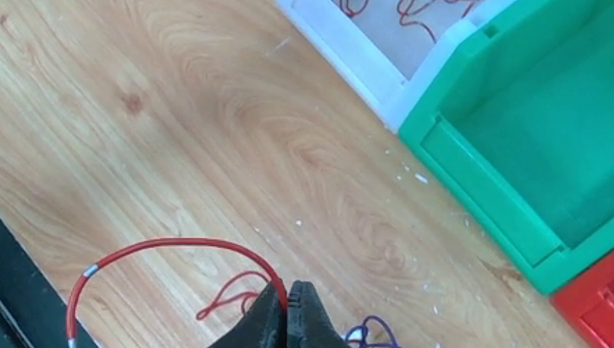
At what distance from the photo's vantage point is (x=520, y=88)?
1.214 feet

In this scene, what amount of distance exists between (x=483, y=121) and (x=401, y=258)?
0.10 m

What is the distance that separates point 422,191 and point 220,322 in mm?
144

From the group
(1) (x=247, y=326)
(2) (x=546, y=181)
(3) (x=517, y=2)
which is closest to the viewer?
(1) (x=247, y=326)

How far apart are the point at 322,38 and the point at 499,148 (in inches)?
4.91

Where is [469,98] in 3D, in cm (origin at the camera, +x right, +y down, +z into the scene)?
(9.3, -4.3, 34.4)

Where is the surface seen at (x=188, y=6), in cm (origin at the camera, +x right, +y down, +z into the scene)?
(-8.3, -11.7, 43.0)

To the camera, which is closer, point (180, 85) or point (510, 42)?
point (510, 42)

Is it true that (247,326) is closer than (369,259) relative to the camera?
Yes

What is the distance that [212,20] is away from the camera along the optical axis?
1.390 feet

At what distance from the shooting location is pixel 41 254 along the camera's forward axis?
1.256 feet

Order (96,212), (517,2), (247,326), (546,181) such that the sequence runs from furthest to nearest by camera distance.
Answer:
(96,212)
(546,181)
(517,2)
(247,326)

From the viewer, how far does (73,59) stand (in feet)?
1.41

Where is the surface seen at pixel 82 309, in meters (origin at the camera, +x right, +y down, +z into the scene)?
(-0.139, 0.084, 0.367)

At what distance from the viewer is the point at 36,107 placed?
420 millimetres

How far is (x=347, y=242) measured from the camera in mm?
356

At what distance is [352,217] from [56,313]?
0.20 metres

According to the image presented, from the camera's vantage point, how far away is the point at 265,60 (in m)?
0.41

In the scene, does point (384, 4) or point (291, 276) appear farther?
point (384, 4)

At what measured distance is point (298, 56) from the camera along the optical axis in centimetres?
40.4

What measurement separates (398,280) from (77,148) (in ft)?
0.75

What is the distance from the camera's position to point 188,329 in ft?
1.16

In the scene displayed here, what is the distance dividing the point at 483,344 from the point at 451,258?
0.05m
